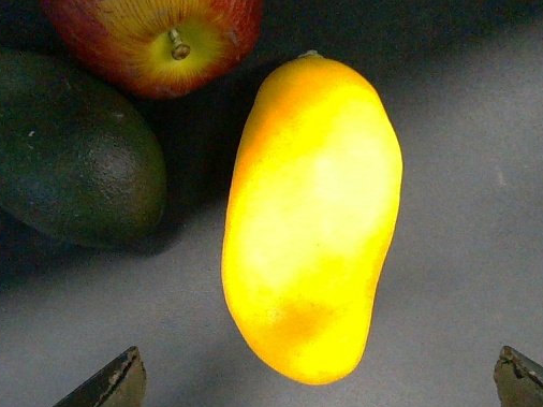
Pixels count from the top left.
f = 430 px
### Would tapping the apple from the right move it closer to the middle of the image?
no

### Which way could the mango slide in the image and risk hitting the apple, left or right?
left

